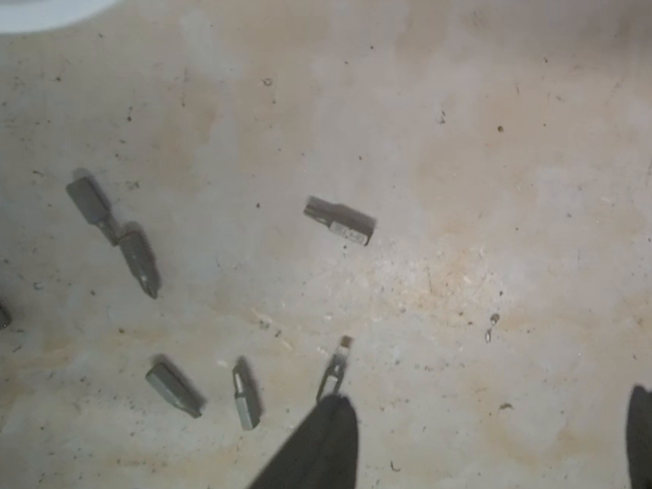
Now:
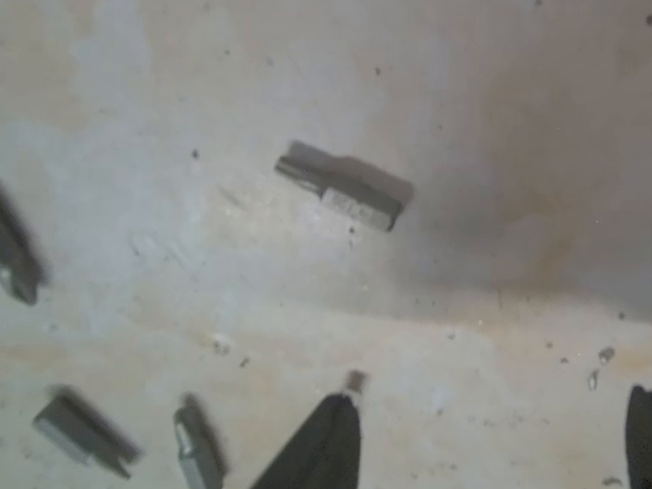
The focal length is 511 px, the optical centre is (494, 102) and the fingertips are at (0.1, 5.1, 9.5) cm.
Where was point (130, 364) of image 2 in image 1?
[206, 338]
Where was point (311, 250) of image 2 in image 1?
[321, 260]
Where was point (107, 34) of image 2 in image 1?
[215, 142]
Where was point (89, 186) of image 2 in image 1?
[195, 225]
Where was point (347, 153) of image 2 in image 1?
[340, 202]
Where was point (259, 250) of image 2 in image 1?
[291, 261]
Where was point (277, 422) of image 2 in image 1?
[295, 374]
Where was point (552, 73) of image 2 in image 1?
[451, 157]
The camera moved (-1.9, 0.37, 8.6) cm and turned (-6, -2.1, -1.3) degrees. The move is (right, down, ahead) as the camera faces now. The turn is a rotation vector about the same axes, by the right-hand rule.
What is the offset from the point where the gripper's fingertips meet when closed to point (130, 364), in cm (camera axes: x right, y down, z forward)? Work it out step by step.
Same point in image 1: (206, 338)
Lens distortion: small
Without the rotation = (206, 338) rotated by (6, 2.1, 1.3) degrees = (237, 266)
Disparity in x = 237 - 130 = 107 px
Pixels from centre = 237 - 494 = -257 px
Depth = (focal length · move right - pixels from centre · move ahead) / disparity = (511 · (-1.9) - (-257) · 8.6) / 107 = (-970.9 - (-2210.2)) / 107 = 1239.3 / 107 = 11.6 cm
Right of the camera ≈ -8.3 cm
Down from the camera ≈ 5.5 cm
From the fingertips = (right, down, depth) - fingertips = (-8.3, 5.5, 11.6) - (0.1, 5.1, 9.5) = (-8.4, 0.4, 2.1) cm
Would the fingertips close on that exact spot? no
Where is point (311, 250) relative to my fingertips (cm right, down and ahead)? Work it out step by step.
Same point in image 1: (321, 260)
Lens distortion: small, but non-square pixels can throw off triangulation
Depth by eye ≈ 10.5 cm
Right of the camera ≈ -3.8 cm
Down from the camera ≈ 2.8 cm
From the fingertips = (right, down, depth) - fingertips = (-3.8, 2.8, 10.5) - (0.1, 5.1, 9.5) = (-3.9, -2.3, 1.0) cm
Would the fingertips close on that exact spot? no
